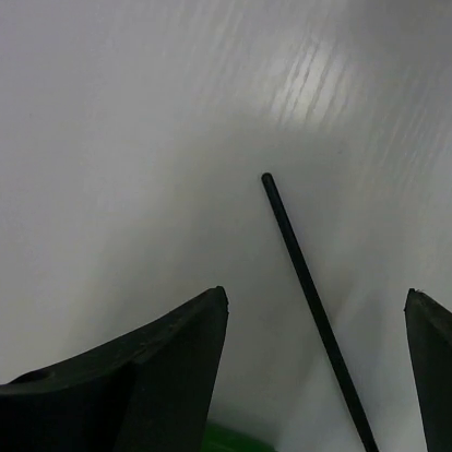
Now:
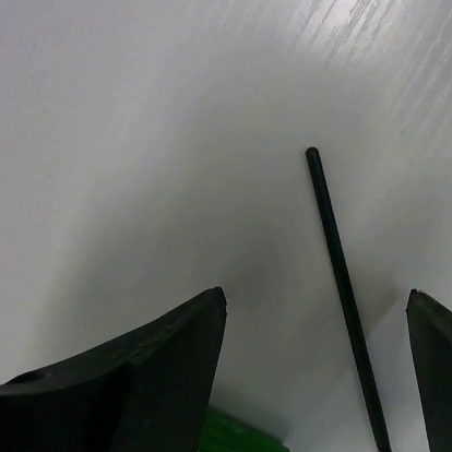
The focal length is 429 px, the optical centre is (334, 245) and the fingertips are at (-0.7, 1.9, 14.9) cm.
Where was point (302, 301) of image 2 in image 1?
[278, 313]
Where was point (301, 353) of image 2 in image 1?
[283, 362]
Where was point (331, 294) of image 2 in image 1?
[301, 303]
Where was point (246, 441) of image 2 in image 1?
[239, 447]
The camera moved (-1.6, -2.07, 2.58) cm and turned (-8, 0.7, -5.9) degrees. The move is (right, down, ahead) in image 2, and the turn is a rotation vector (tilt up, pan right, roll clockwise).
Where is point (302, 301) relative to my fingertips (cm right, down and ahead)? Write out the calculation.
Same point in image 1: (278, 313)
Lens distortion: small
Without the rotation = (278, 313) rotated by (8, -0.7, 5.9) degrees = (270, 246)
Parallax in y = 246 - 301 = -55 px
Pixels from centre = 246 - 245 = 1 px
Depth = (focal length * move down - pixels from centre * move ahead) / parallax = (429 * (-2.07) - 1 * 2.58) / (-55) = (-888.03 - 2.58) / (-55) = -890.61 / (-55) = 16.2 cm
Right of the camera = (x - centre x) * depth / focal length = (302 - 334) * 16.2 / 429 = -1.2 cm
Down from the camera = (y - centre y) * depth / focal length = (301 - 245) * 16.2 / 429 = 2.1 cm
Offset = (right, down, depth) - fingertips = (-1.2, 2.1, 16.2) - (-0.7, 1.9, 14.9) = (-0.5, 0.2, 1.3) cm
Between the fingers? maybe
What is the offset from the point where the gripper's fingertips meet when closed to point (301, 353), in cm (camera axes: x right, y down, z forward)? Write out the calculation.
Same point in image 1: (283, 362)
Lens distortion: small
Without the rotation = (283, 362) rotated by (8, -0.7, 5.9) degrees = (271, 294)
Parallax in y = 294 - 353 = -59 px
Pixels from centre = 294 - 245 = 49 px
Depth = (focal length * move down - pixels from centre * move ahead) / parallax = (429 * (-2.07) - 49 * 2.58) / (-59) = (-888.03 - 126.42) / (-59) = -1014.45 / (-59) = 17.2 cm
Right of the camera = (x - centre x) * depth / focal length = (301 - 334) * 17.2 / 429 = -1.3 cm
Down from the camera = (y - centre y) * depth / focal length = (353 - 245) * 17.2 / 429 = 4.3 cm
Offset = (right, down, depth) - fingertips = (-1.3, 4.3, 17.2) - (-0.7, 1.9, 14.9) = (-0.6, 2.4, 2.3) cm
Between the fingers? no
